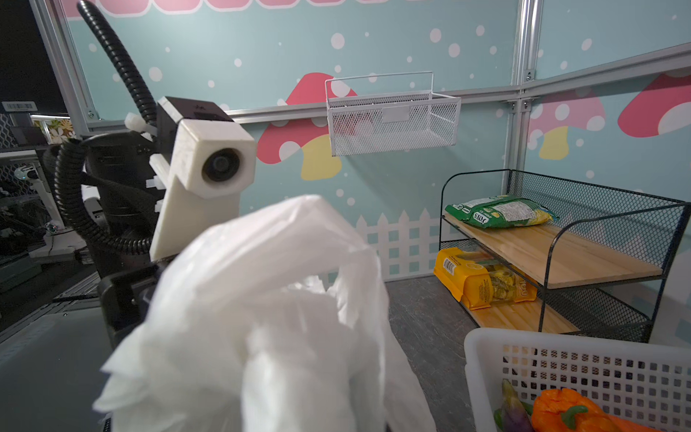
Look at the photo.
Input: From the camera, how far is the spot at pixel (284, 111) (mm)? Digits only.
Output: 563
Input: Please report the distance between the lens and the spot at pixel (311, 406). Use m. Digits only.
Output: 0.048
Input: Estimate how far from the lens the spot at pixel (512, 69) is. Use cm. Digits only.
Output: 61.0
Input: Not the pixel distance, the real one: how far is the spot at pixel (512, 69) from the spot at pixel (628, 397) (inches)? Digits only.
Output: 24.8
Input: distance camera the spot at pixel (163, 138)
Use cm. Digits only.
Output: 12.0
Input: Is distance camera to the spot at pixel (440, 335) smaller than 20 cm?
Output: no
